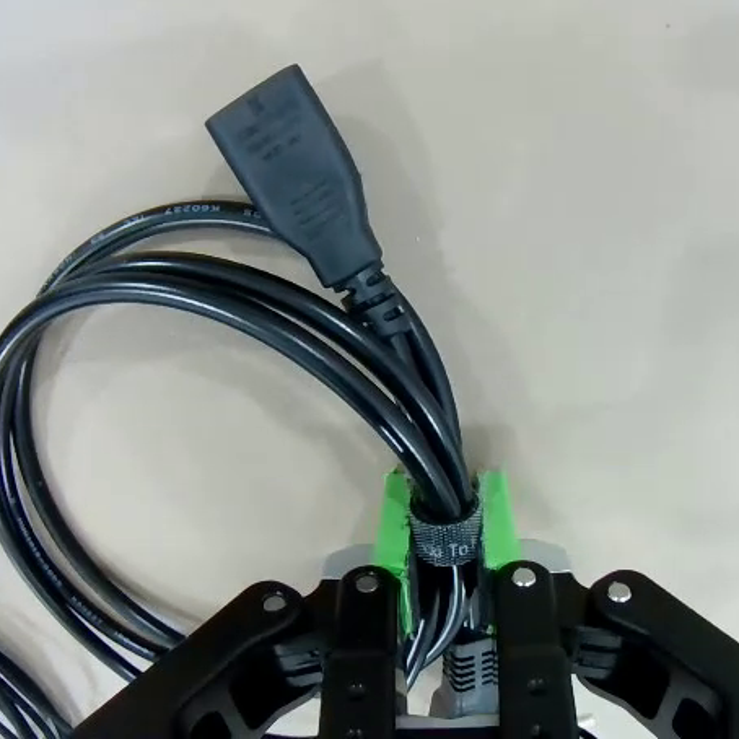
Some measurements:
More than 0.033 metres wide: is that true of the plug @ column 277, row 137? no
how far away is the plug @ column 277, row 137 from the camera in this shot 0.110 metres
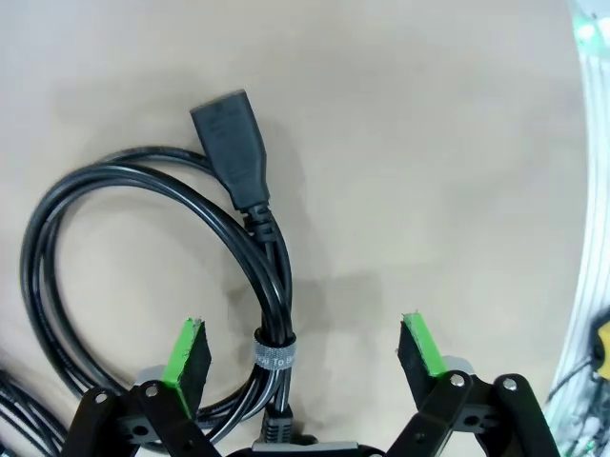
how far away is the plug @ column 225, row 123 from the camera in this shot 0.123 metres
